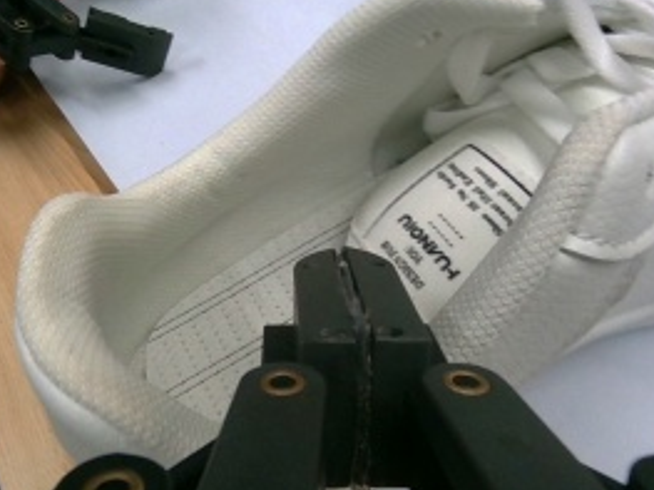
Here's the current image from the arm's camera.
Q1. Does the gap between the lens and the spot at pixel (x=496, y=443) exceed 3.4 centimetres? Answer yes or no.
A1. yes

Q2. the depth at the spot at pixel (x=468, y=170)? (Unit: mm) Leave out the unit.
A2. 162

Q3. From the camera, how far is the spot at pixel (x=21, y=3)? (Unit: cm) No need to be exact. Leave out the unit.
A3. 23

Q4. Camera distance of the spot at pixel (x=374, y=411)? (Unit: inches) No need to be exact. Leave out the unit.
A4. 3

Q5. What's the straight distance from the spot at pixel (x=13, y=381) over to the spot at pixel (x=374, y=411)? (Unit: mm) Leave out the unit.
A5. 181

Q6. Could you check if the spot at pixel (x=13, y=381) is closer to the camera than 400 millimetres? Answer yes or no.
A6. yes

